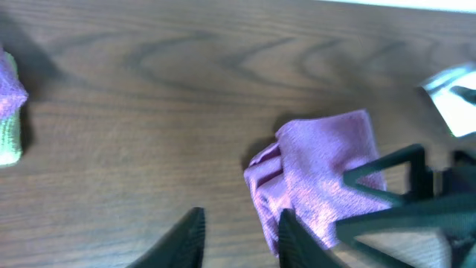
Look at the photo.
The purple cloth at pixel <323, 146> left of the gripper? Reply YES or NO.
NO
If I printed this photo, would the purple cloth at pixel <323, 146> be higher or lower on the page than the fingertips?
higher
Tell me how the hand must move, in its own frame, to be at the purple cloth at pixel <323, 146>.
9.3 centimetres to the right, 5.7 centimetres down, 16.3 centimetres forward
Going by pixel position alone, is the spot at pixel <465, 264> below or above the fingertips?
below
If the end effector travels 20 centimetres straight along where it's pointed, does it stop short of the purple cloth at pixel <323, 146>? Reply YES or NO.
NO
